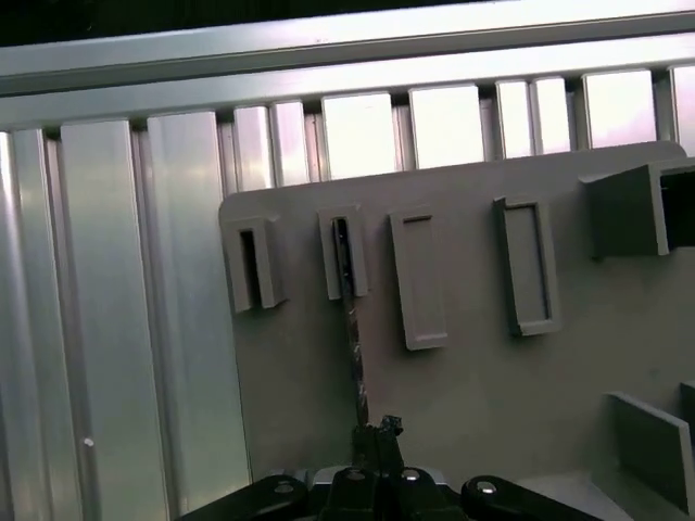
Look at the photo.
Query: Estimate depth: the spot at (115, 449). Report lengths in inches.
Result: 7.7 in or so.
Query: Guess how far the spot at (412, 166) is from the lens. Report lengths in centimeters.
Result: Depth: 19.5 cm.
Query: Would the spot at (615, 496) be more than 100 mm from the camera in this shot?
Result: yep
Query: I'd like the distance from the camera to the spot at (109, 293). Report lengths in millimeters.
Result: Estimated at 193 mm.
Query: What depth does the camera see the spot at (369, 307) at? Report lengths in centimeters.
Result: The depth is 18.7 cm.
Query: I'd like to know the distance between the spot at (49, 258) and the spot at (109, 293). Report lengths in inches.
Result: About 1.2 in.
